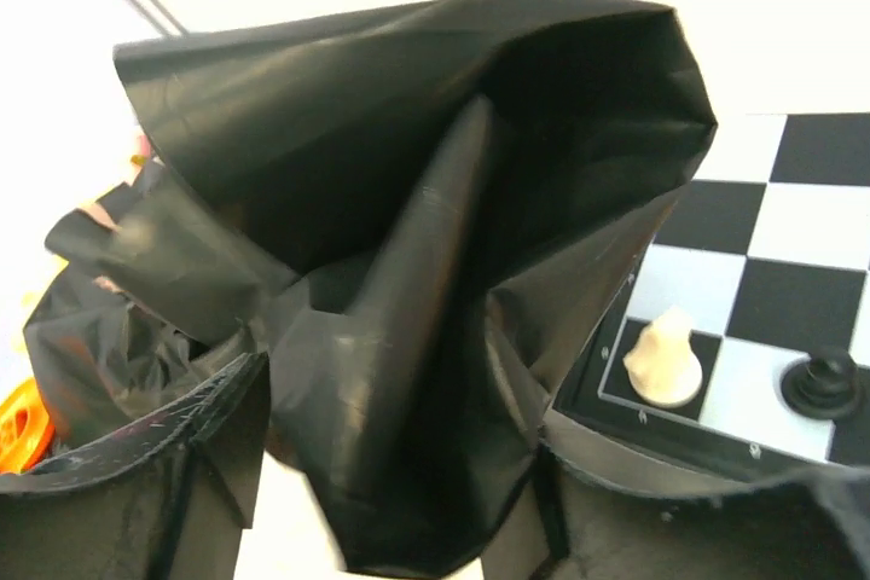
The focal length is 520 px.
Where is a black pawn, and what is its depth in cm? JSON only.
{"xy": [823, 393], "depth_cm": 16.6}
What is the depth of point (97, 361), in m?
0.306
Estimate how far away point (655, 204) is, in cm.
8.8
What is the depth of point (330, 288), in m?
0.110
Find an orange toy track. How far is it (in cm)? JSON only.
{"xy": [9, 444], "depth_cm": 43.6}
